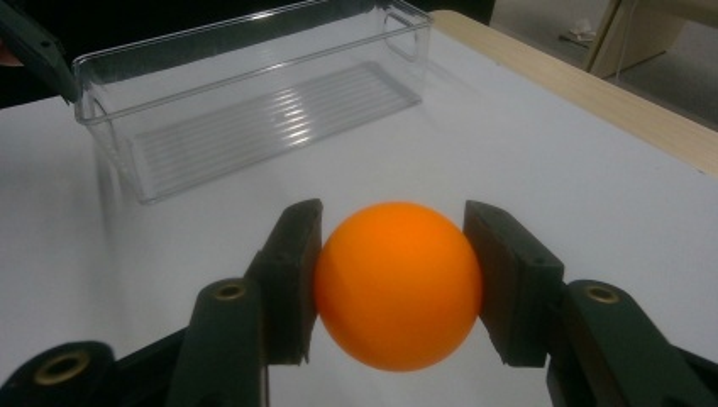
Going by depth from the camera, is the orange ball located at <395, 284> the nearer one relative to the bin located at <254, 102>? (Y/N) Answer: Y.
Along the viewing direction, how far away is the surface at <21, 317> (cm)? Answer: It's roughly 21.0 centimeters from the lens.
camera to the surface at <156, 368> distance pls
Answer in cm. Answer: About 6.1 centimeters from the camera.
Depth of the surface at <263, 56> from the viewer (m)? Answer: It's roughly 0.334 meters from the lens.
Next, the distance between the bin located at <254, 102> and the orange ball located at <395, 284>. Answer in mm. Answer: The distance is about 228 millimeters.
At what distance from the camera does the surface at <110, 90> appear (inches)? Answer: Estimated at 11.4 inches.
